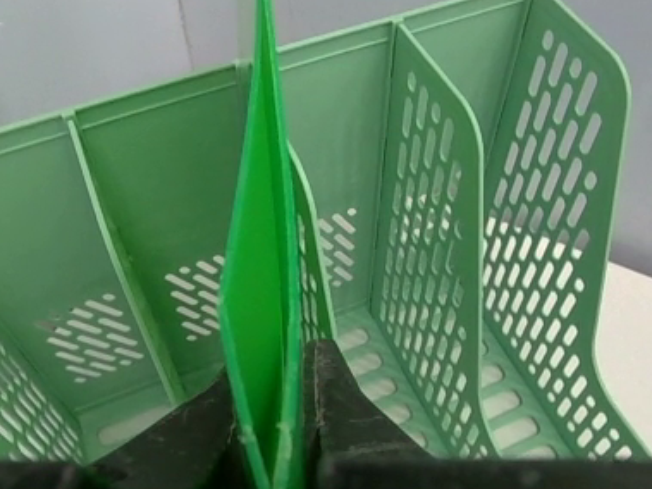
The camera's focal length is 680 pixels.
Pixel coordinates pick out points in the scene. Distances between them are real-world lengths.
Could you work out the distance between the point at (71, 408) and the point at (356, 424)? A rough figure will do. Around 39 cm
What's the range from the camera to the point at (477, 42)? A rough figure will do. Around 34 cm
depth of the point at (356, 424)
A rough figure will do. Around 9 cm
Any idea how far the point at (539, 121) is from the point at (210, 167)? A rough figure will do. Around 18 cm
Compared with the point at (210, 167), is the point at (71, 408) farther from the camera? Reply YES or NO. YES
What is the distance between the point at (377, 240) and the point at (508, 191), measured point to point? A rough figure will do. Around 9 cm
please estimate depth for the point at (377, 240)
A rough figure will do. Around 45 cm
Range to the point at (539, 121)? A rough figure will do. Around 37 cm
